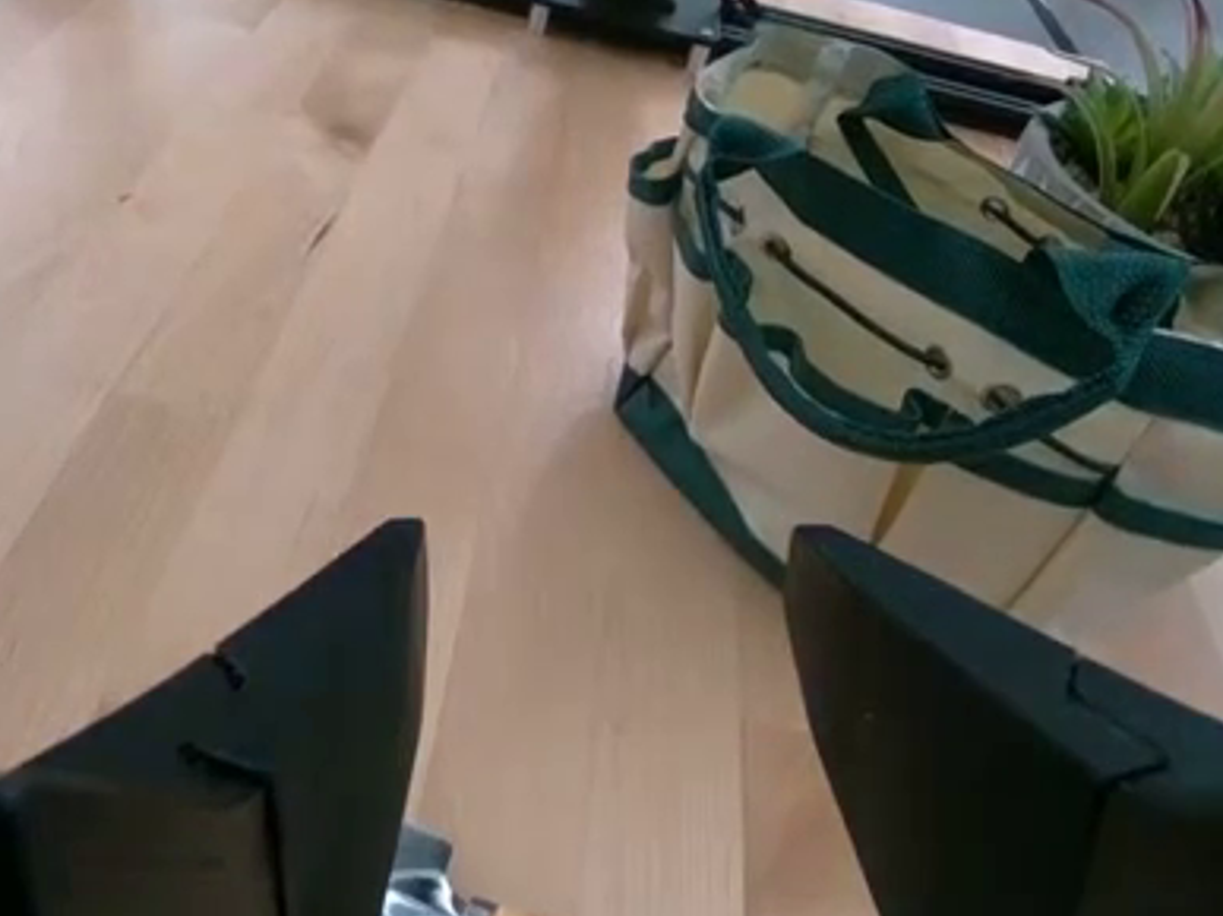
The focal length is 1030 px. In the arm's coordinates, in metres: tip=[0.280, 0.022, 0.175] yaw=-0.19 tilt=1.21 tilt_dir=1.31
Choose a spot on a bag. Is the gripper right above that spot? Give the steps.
Bag: at (952, 374)
Going straight down, the gripper lands: below the picture
Gap right in the picture ≈ 0.117 m
Gap up in the picture ≈ 0.140 m
Picture right, in the arm's axes = (cos(yaw), sin(yaw)) = (cos(-0.19), sin(-0.19)) = (0.982, -0.189)
Picture up, in the arm's axes = (-sin(yaw), cos(yaw)) = (0.189, 0.982)
Move = gap right * picture right + gap up * picture up = 0.117 * (0.982, -0.189) + 0.140 * (0.189, 0.982) = (0.141, 0.115) m
Target = tip + move = (0.280, 0.022) + (0.141, 0.115) = (0.421, 0.137) m
Length of the move = sqrt(0.141^2 + 0.115^2) = 0.182 m
Lined up (within 0.02 m)? 0.182 >= 0.02, so no
